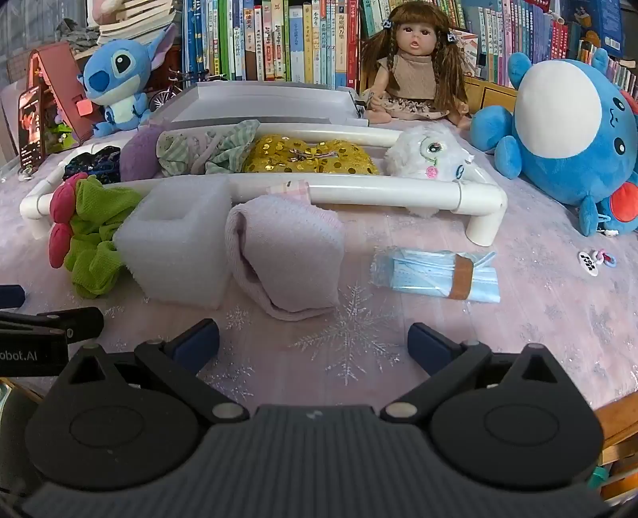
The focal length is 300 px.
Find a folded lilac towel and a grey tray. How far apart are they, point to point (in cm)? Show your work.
Folded lilac towel: at (287, 259), depth ≈ 14.2 cm
Grey tray: at (263, 104), depth ≈ 44.8 cm
Gap in the image plane ≈ 26.3 cm
Depth gap = 44.8 - 14.2 = 30.6 cm
Total distance = √(gap in the image plane² + depth gap²) = √(26.3² + 30.6²) = 40.3 cm
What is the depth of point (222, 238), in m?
0.159
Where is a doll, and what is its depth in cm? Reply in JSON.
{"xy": [413, 64], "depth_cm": 39.9}
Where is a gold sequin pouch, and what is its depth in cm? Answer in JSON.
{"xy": [311, 157], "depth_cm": 23.1}
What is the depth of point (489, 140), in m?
0.338
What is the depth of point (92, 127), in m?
0.449
